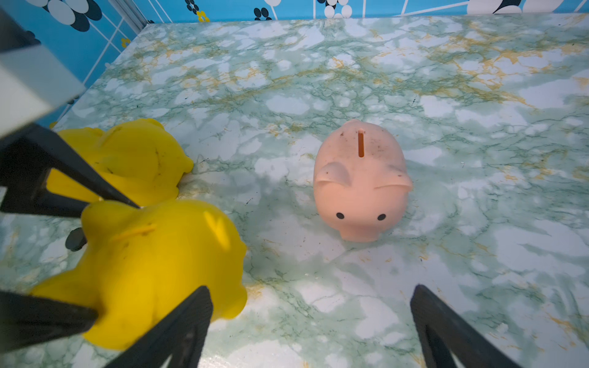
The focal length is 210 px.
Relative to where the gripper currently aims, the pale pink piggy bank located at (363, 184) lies 0.05 m to the right and 0.01 m up.
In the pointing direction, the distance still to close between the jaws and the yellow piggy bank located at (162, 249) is 0.04 m.
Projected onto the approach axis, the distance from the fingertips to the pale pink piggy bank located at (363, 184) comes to 0.09 m.
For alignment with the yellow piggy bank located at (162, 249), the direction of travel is left.
